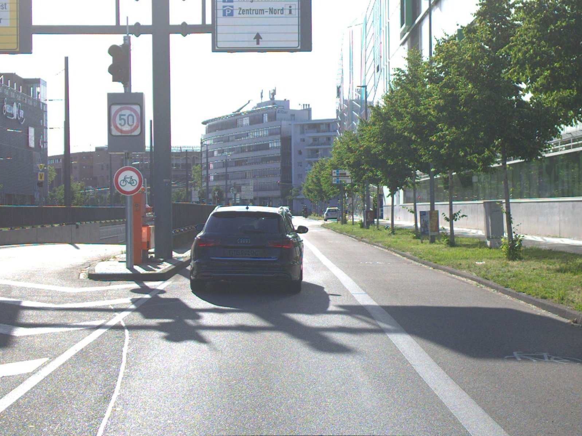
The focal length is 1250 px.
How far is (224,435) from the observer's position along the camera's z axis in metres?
8.22

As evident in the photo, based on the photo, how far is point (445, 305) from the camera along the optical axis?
18.6 metres

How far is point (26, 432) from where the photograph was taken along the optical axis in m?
8.20

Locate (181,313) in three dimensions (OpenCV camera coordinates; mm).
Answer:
(-1457, 1260, 16566)

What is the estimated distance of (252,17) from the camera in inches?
1245

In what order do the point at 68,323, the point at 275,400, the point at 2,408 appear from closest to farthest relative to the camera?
the point at 2,408 < the point at 275,400 < the point at 68,323

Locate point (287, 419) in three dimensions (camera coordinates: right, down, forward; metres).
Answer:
(-0.02, 1.41, 8.74)

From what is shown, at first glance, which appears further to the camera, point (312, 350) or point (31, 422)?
point (312, 350)

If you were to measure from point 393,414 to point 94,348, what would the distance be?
4.41 metres

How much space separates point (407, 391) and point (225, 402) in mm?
1621

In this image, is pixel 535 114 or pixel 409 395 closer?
pixel 409 395

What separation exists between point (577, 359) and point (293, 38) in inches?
795

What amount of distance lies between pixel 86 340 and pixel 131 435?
520 centimetres

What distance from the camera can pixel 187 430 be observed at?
27.8ft

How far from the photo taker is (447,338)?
14106 millimetres

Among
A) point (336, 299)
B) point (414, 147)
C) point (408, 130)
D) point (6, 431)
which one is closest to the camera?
point (6, 431)

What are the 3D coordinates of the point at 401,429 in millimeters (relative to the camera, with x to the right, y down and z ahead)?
(757, 1443, 8553)

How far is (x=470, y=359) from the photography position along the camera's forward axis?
12.2 m

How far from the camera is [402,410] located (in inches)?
369

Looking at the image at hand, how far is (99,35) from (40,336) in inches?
768

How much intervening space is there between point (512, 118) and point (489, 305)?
36.0 ft

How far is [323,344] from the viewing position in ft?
44.0

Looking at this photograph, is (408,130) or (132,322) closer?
(132,322)
